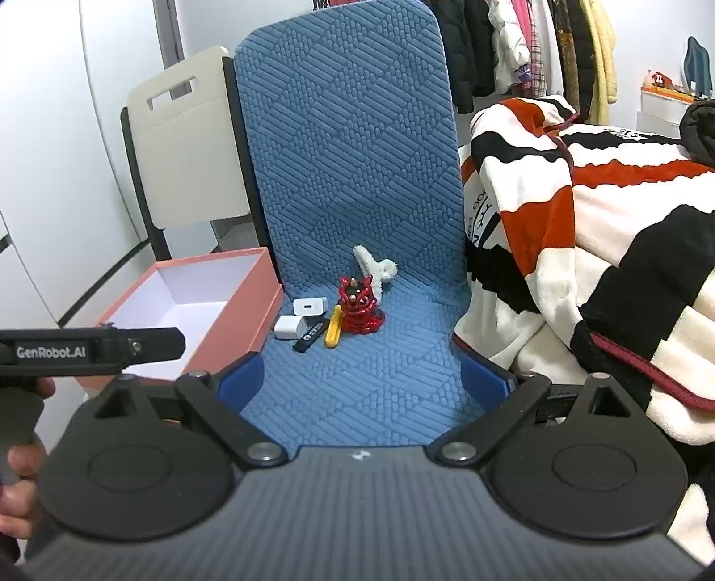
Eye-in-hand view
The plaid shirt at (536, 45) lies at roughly 1.02m from the camera.
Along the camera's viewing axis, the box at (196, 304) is 0.67m out.
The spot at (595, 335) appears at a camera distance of 0.20m.
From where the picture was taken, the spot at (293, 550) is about 0.04m away.
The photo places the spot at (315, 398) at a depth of 0.46m.
